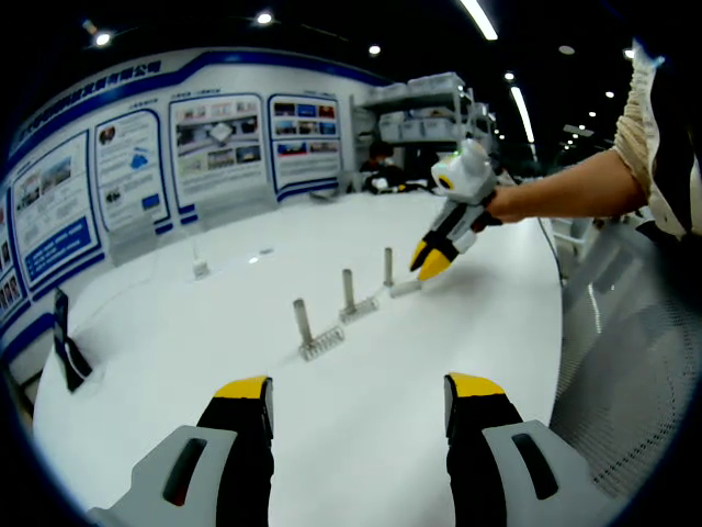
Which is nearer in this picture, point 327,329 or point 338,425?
point 338,425

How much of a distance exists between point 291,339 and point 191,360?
13.3 cm

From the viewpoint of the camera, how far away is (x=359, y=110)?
2576mm

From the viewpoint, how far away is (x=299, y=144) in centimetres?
221.0

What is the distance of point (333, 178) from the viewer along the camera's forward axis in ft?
8.717

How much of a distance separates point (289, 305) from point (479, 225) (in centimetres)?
28.6

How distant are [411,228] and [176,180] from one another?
199.4 cm

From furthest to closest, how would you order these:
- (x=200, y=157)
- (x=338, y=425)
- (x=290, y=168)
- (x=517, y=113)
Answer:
(x=517, y=113), (x=290, y=168), (x=200, y=157), (x=338, y=425)

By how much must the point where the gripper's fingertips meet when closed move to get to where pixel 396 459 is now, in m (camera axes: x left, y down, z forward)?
(-0.027, 0.078, 0.009)

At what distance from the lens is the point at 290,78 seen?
1.815 m

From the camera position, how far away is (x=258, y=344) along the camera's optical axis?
0.249m

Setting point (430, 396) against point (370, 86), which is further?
point (370, 86)

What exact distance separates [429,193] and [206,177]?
184.5 centimetres

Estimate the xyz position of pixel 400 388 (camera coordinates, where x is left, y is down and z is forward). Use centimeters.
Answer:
(-4.2, 10.6, 18.7)

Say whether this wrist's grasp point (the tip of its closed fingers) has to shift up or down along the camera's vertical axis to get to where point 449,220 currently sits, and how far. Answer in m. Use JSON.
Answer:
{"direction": "up", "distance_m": 0.131}

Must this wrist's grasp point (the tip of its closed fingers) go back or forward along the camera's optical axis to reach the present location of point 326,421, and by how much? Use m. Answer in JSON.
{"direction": "forward", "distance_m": 0.045}

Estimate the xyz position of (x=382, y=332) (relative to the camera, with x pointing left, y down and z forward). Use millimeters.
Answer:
(-32, 72, 259)

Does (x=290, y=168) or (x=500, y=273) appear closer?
(x=500, y=273)

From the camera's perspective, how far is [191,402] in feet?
0.532

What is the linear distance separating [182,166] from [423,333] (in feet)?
7.209

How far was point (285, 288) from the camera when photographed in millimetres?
369

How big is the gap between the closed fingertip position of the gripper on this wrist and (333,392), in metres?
0.091

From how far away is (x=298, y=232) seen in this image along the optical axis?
2.226ft

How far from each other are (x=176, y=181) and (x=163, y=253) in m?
1.340

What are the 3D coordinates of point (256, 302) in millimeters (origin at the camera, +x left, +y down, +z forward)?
(151, 51, 334)

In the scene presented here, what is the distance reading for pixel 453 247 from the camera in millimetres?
291

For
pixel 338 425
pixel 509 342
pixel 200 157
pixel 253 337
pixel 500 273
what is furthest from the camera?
pixel 200 157
